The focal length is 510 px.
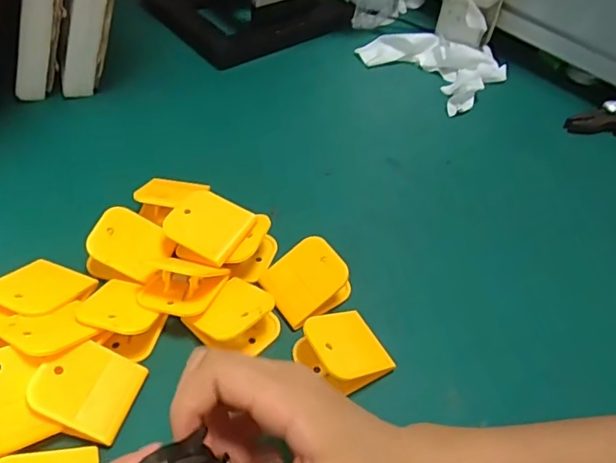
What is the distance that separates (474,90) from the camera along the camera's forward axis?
525 mm

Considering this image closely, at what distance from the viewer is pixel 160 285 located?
1.129 feet

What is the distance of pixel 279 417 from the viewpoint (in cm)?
21.6

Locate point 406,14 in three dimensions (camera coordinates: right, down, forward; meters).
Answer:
(0.126, -0.278, 0.653)

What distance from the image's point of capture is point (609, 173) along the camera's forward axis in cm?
49.4

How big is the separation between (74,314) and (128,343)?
3.8cm

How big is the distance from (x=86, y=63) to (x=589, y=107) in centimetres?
49.3

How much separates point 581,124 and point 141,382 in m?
0.467

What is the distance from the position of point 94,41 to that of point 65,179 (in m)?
0.131

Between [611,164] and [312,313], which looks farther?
[611,164]

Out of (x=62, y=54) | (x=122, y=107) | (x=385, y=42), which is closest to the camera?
(x=62, y=54)

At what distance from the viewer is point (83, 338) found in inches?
11.89

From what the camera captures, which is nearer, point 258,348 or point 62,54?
point 258,348

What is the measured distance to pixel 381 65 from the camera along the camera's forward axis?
0.569 metres

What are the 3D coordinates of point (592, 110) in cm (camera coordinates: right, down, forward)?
(28.6, -12.2, 51.2)

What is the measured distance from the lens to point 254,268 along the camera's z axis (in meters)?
0.375

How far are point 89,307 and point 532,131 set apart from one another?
44.2cm

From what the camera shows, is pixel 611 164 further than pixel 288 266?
Yes

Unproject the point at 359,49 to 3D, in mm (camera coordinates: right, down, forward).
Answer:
(58, -205, 576)

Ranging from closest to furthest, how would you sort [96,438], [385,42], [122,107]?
[96,438] < [122,107] < [385,42]

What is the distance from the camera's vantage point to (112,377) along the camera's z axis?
0.989ft

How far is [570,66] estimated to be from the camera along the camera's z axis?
56.3 centimetres

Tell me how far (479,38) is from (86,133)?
425 mm
